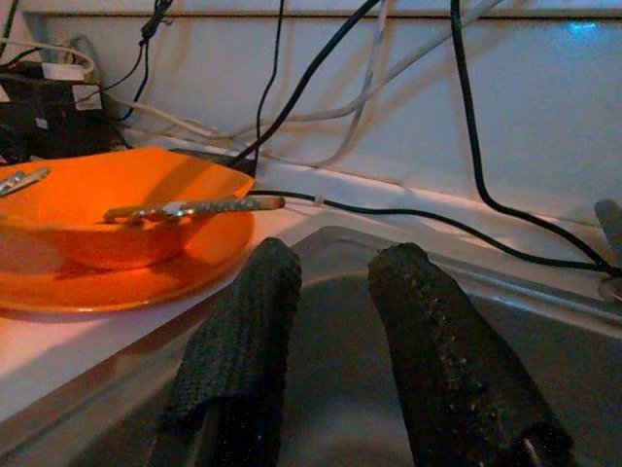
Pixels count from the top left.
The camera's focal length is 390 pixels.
The depth of the spot at (x=569, y=273) is 32.7 centimeters.
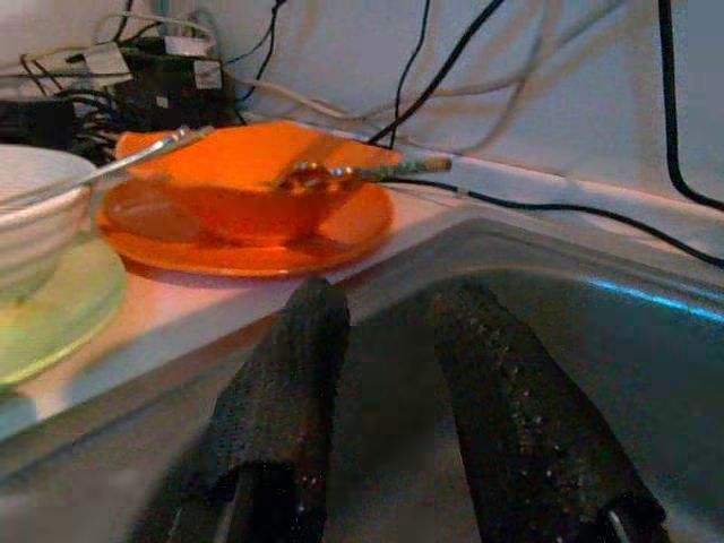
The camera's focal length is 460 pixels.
The depth of the orange plate seen at (x=341, y=232) is 33.7 centimeters.
